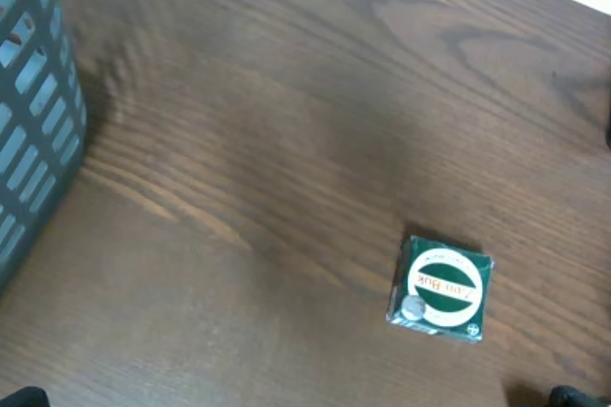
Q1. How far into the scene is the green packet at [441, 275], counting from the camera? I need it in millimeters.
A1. 358 millimeters

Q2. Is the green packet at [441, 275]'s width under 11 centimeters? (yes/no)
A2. yes

